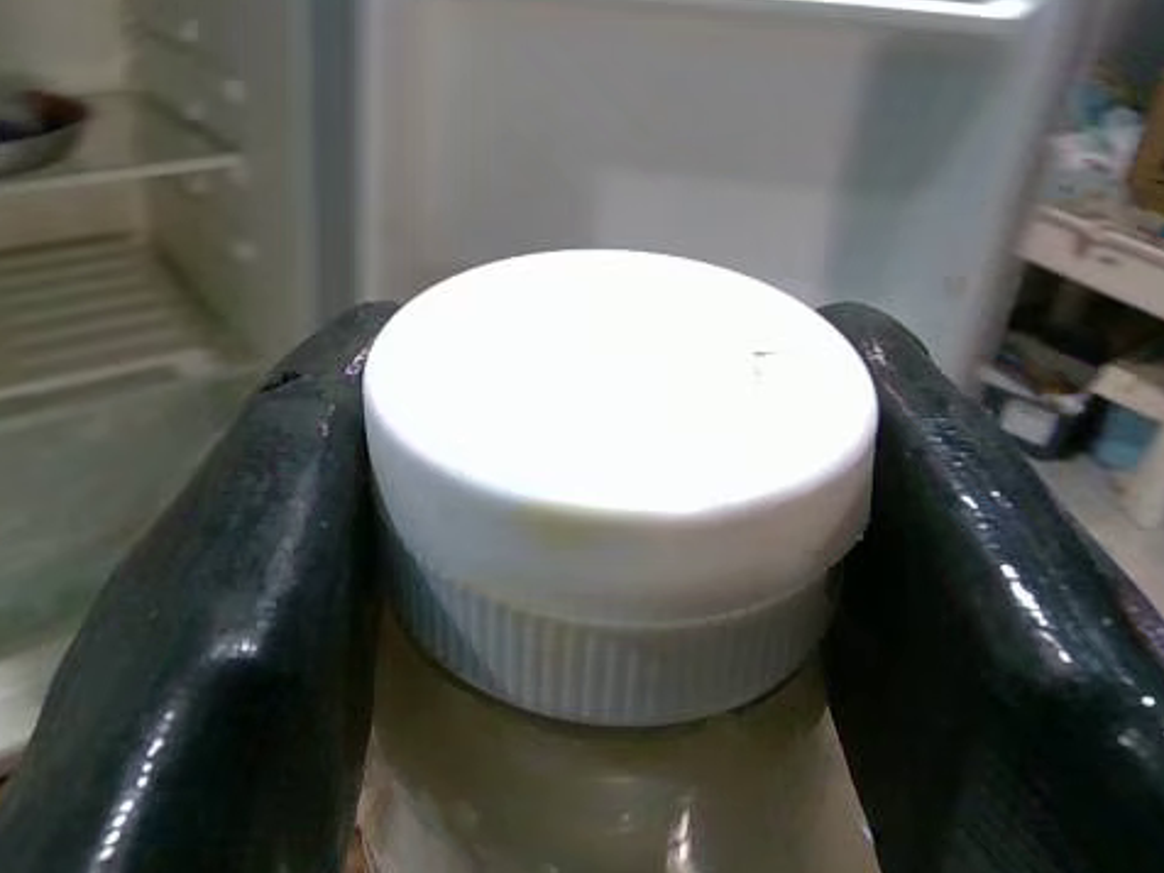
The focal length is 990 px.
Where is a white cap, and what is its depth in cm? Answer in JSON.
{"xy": [622, 443], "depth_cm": 6.3}
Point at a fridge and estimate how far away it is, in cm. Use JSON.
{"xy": [404, 8], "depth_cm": 51.2}
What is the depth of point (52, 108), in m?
0.716
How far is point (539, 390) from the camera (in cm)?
6.9
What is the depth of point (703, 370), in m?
0.071
